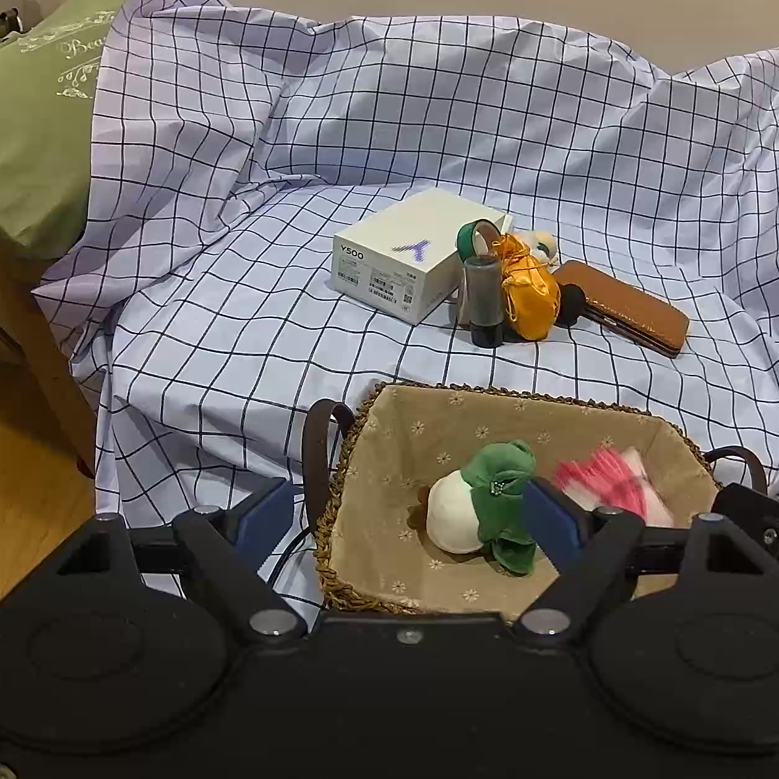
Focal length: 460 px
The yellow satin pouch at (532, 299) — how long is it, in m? Approximately 0.086 m.
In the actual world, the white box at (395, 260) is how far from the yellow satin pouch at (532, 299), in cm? Around 11.2 cm.
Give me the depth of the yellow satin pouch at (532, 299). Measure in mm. I'd say 348 mm.
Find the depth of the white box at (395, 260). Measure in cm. I'd estimate 35.9 cm.
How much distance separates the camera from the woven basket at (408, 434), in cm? It's 32.5 cm away.
